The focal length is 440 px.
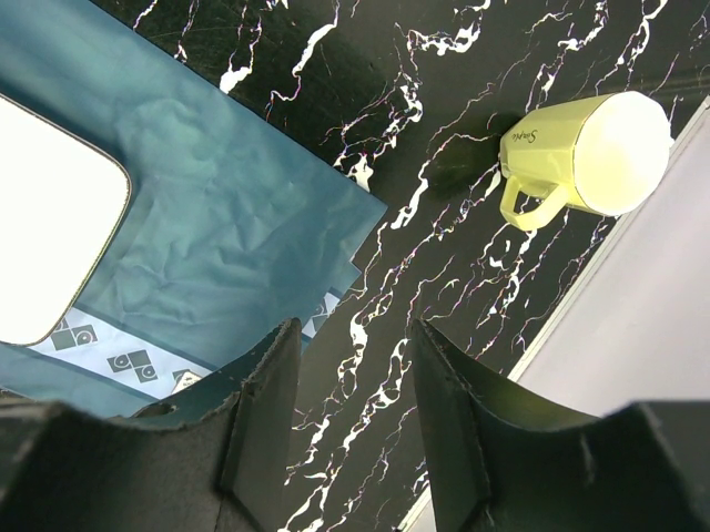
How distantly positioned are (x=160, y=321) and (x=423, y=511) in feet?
1.180

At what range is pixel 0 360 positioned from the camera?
0.334 m

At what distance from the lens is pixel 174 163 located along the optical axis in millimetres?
330

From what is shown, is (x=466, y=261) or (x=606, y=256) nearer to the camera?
(x=466, y=261)

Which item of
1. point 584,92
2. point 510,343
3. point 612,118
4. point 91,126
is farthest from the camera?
point 510,343

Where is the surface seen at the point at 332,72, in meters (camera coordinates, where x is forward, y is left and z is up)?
(0.342, 0.021, 0.157)

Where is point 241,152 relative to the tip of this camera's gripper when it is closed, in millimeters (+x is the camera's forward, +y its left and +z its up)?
(190, 91, 112)

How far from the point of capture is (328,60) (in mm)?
339

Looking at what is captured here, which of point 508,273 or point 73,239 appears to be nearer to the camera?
point 73,239

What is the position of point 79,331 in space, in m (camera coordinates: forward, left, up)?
(0.343, 0.223, -0.049)

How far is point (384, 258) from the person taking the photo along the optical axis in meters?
0.397

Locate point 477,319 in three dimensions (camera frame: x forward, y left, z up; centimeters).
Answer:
(44.2, -12.0, -5.0)

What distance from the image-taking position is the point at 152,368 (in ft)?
1.206

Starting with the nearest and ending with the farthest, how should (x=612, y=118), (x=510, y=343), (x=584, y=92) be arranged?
(x=612, y=118), (x=584, y=92), (x=510, y=343)

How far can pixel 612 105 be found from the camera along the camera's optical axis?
285mm

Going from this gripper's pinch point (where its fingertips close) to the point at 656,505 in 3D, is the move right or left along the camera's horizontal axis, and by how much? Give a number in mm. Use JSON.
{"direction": "right", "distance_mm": 24}

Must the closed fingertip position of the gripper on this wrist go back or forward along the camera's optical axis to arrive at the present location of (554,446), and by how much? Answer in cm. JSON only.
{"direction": "back", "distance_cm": 10.5}

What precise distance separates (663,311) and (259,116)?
0.422m

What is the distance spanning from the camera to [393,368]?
431mm

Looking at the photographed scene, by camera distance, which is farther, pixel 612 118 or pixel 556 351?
pixel 556 351

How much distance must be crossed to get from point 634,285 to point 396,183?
29.3 centimetres

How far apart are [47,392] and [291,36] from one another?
1.132 feet

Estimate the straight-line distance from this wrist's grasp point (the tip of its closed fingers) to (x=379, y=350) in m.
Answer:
0.279

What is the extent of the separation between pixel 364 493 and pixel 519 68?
1.473 feet

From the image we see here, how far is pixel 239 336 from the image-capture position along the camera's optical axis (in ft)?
1.247

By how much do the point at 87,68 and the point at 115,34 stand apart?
0.031 m

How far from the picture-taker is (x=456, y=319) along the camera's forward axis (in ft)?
1.426
